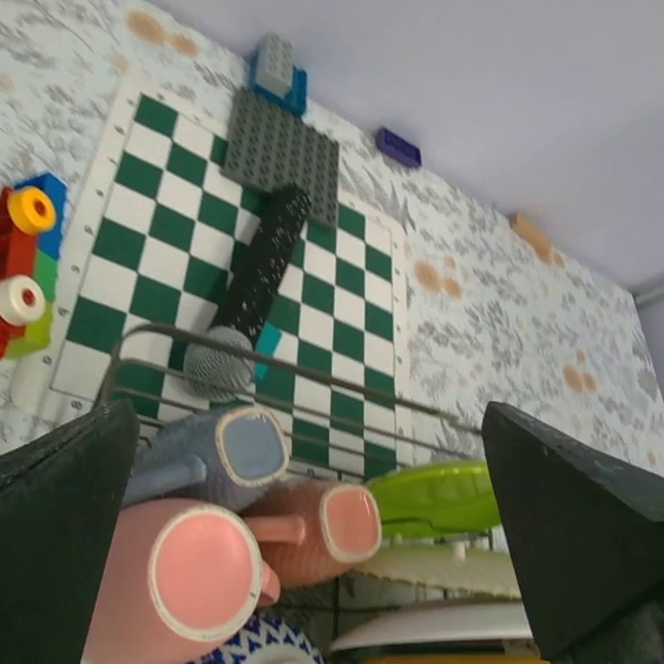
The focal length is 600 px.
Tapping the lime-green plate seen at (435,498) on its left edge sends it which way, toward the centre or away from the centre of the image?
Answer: Away from the centre.
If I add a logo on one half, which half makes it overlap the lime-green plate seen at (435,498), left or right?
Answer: Right.
